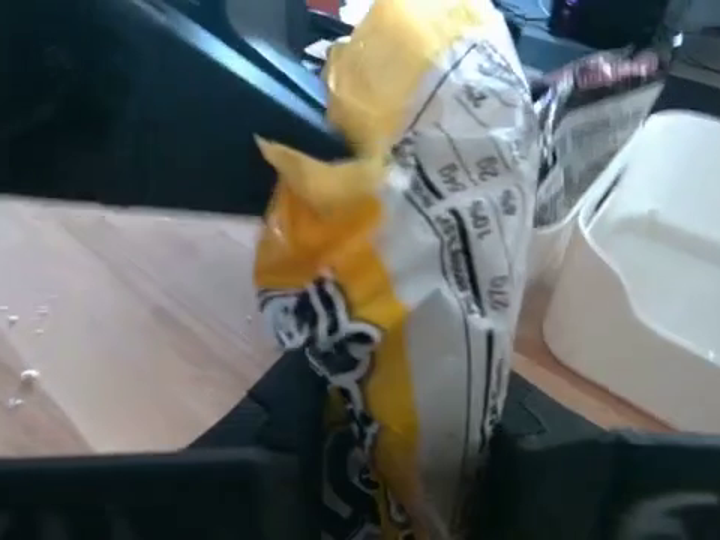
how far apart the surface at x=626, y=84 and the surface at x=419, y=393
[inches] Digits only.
10.2
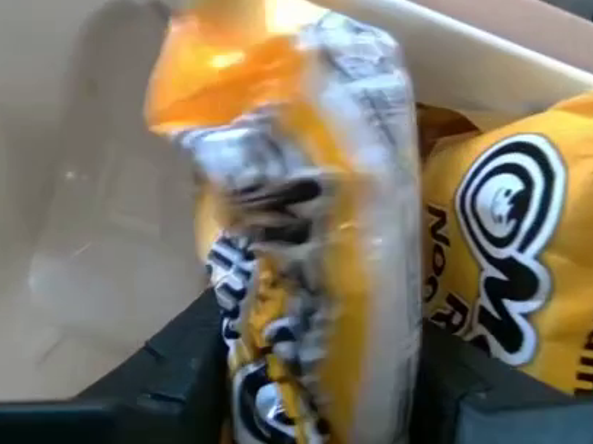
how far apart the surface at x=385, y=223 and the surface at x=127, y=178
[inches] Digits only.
4.8
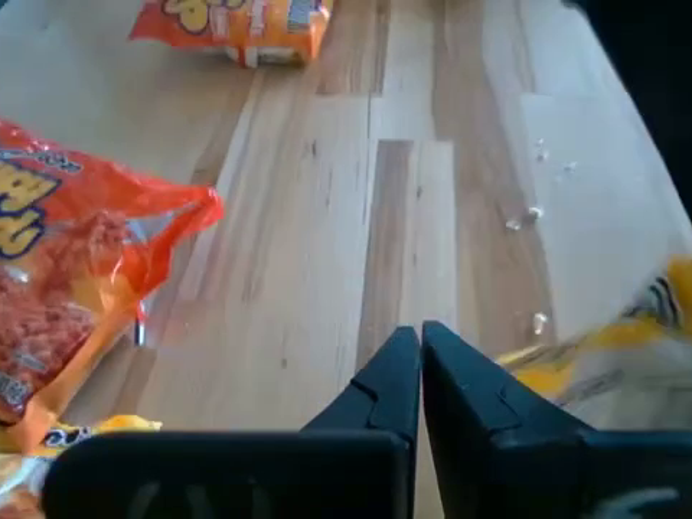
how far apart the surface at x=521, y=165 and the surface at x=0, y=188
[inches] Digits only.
10.2
